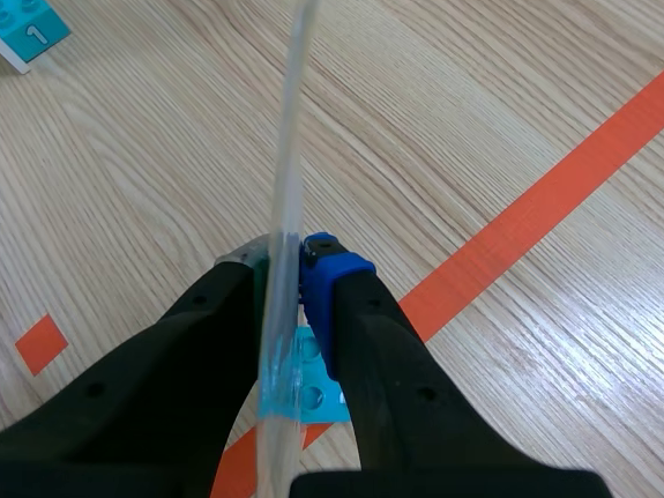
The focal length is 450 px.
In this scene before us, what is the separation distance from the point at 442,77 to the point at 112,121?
18.0 cm

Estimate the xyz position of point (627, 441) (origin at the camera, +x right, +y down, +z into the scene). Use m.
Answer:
(0.112, 0.073, 0.168)

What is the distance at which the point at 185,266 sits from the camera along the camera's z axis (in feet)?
0.705

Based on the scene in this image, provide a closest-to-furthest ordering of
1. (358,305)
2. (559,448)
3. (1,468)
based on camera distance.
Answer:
(1,468) < (358,305) < (559,448)

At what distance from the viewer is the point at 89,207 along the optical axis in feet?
0.764

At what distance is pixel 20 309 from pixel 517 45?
28.2 cm

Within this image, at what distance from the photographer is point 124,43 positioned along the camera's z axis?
0.266 m

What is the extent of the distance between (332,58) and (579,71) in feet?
0.416

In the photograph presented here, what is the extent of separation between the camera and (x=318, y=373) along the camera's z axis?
0.507 ft

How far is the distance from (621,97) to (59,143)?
0.963 feet

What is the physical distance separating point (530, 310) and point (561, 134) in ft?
0.286

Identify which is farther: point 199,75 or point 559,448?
point 199,75

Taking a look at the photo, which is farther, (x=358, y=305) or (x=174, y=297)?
(x=174, y=297)

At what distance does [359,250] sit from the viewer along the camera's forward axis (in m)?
0.206

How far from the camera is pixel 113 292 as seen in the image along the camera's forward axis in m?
0.216

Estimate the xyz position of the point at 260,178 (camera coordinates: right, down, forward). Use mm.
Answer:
(-35, -35, 224)

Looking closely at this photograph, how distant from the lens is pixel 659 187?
196 mm

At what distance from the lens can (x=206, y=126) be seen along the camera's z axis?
23.9 cm

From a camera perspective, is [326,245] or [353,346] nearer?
[353,346]

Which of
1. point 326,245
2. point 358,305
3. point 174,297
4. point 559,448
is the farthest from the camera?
point 174,297

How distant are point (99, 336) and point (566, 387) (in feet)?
0.665

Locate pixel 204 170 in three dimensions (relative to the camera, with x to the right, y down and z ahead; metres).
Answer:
(-0.064, -0.040, 0.230)

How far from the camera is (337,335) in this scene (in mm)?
107
